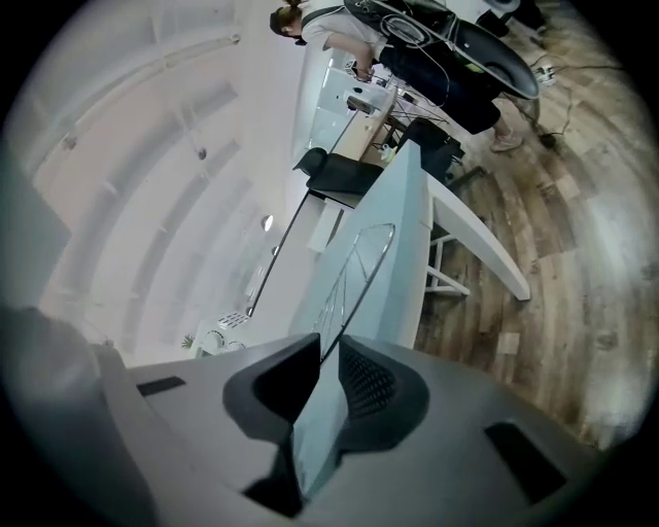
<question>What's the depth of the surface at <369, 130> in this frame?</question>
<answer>Depth: 125.2 cm.</answer>
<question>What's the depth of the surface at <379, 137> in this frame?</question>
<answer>Depth: 107.7 cm.</answer>
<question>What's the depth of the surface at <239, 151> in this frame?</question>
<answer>Depth: 305.3 cm.</answer>
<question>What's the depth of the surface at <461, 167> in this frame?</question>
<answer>Depth: 89.1 cm.</answer>
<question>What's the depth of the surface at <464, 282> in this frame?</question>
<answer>Depth: 71.2 cm.</answer>
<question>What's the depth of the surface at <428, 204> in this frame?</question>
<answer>Depth: 21.2 cm.</answer>
